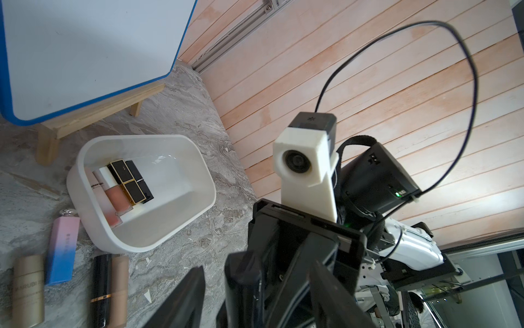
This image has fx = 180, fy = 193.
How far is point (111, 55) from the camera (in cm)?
22.0
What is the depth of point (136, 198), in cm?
30.1
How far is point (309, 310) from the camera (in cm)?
11.8
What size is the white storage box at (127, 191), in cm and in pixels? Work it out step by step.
Actual span ≈ 23.3 cm
Edge pixels: (78, 214), (202, 157)
Span in pixels = sqrt((202 - 78)^2 + (214 - 157)^2) = 136 px
